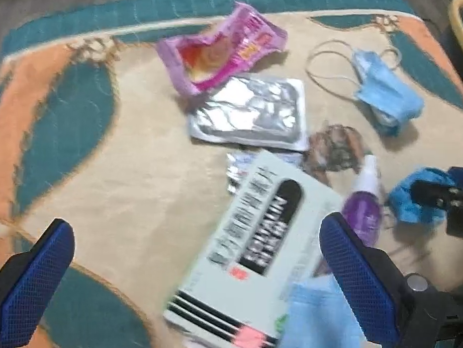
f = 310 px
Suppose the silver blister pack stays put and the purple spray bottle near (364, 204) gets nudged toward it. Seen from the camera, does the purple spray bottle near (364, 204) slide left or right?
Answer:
left
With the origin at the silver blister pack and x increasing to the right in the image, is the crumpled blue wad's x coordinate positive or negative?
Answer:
positive
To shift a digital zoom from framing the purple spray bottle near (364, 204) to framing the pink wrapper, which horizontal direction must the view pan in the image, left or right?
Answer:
left
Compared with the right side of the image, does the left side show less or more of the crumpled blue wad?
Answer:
less
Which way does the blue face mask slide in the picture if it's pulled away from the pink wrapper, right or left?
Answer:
right
